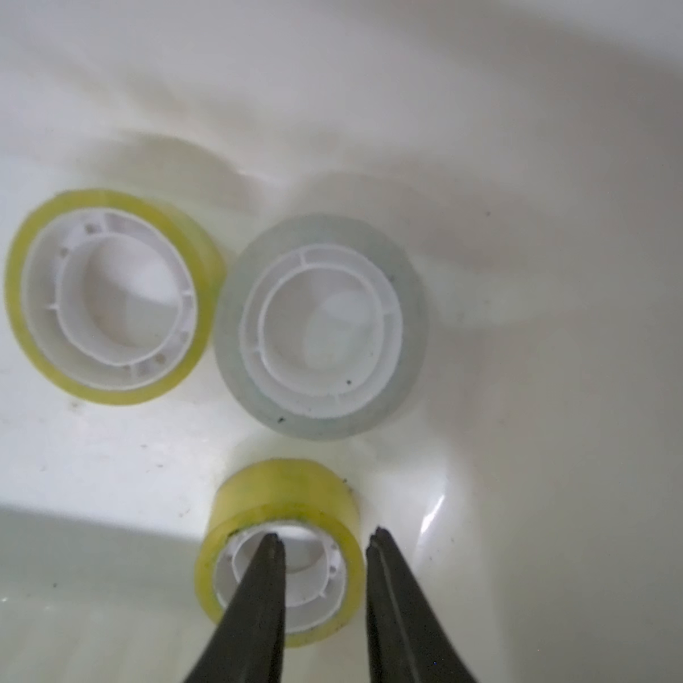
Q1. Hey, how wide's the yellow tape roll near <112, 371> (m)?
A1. 0.041 meters

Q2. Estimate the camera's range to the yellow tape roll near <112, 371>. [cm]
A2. 8.5 centimeters

